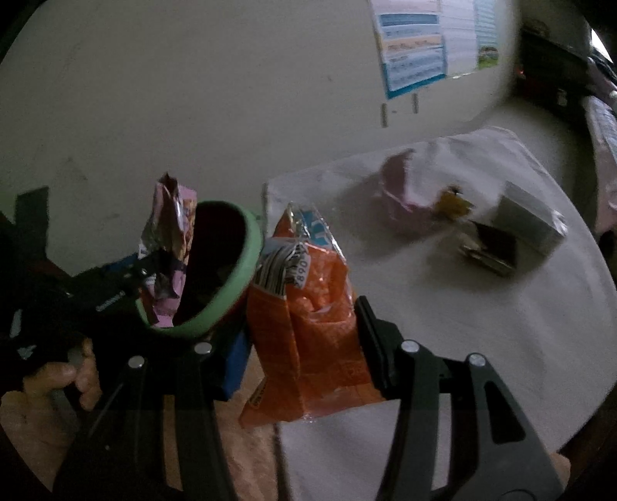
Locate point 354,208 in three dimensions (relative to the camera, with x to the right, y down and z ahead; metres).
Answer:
(0.065, -0.049, 0.322)

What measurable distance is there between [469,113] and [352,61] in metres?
0.870

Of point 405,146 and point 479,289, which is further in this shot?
point 405,146

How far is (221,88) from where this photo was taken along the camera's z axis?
37.1 cm

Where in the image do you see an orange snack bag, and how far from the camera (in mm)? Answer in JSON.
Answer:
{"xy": [309, 308], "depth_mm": 95}

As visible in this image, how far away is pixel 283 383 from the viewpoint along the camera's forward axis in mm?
94

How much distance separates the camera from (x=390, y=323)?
0.093 m

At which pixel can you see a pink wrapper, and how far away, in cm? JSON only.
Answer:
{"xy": [401, 193], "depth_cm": 27.6}

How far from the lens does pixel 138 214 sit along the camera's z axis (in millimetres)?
426

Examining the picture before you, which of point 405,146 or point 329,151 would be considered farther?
point 329,151

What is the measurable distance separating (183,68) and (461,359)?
597 mm

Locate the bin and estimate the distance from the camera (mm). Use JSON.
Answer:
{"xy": [239, 285], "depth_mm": 263}

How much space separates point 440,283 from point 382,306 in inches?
2.84

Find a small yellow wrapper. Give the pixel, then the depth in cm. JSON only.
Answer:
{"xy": [451, 200], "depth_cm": 25.0}

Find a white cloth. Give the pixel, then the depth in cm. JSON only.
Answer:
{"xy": [482, 347], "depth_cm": 17.7}

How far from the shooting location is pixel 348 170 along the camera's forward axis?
1.215ft

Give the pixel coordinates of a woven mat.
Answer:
[247, 455]

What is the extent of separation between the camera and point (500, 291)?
0.655 feet

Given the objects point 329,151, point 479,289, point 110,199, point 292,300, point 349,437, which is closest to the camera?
point 292,300

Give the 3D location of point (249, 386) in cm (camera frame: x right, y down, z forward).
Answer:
(-5.8, 14.4, 20.3)

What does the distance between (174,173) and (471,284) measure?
21.43 inches

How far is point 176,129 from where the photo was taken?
0.374 metres

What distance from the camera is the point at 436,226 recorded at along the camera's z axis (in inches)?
10.67
